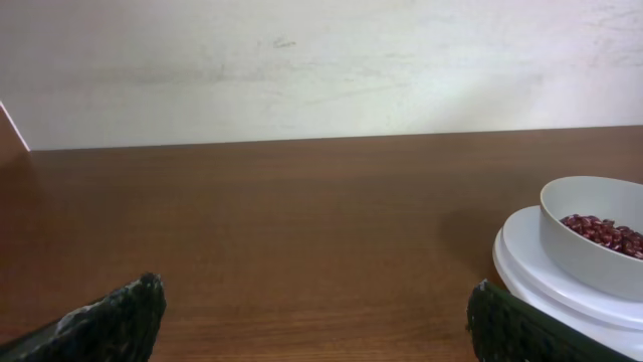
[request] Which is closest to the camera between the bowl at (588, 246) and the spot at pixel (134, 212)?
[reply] bowl at (588, 246)
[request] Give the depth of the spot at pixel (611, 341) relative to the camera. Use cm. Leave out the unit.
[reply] 23.1
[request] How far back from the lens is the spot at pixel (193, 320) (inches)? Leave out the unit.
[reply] 11.4
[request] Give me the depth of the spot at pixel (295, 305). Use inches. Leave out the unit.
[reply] 11.7
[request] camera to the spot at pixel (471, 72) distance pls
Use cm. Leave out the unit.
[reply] 58.7
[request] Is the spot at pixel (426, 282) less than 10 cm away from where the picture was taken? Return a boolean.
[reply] False
